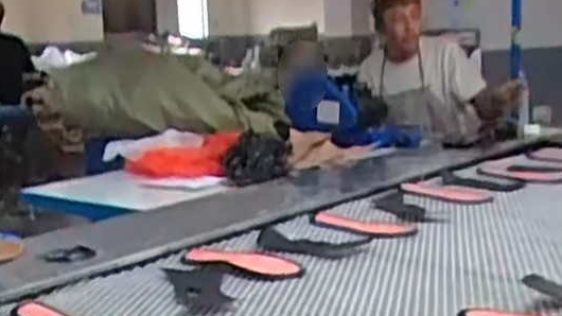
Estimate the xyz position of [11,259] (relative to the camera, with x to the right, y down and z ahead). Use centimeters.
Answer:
(-42.4, 15.9, 131.5)

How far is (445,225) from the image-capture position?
157.8 cm

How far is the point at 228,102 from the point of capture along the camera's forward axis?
8.156ft

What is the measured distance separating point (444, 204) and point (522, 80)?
0.82 m

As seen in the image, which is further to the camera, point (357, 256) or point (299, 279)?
point (357, 256)

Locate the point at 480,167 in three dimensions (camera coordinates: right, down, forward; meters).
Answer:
(0.492, 0.022, 2.026)

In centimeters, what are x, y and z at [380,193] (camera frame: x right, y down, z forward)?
(21.5, 7.7, 179.0)

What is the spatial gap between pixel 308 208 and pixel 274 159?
436mm

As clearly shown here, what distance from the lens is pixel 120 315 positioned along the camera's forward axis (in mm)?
1137

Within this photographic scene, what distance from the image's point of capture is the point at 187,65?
2339 millimetres

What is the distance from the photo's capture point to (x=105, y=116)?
2.67 meters

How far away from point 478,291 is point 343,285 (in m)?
0.26

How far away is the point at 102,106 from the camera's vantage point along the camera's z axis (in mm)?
2624

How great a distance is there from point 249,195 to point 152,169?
399mm

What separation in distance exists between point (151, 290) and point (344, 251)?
34.7 cm

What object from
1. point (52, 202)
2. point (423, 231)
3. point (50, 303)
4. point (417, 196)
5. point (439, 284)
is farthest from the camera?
point (52, 202)

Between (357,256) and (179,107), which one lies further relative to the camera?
(179,107)

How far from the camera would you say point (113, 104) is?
2.58m

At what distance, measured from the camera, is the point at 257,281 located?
1.27 m

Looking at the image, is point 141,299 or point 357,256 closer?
point 141,299

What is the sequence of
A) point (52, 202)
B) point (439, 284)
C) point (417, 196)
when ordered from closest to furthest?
point (439, 284), point (417, 196), point (52, 202)

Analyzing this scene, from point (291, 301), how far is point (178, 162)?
0.99 m

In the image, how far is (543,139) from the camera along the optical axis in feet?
7.99
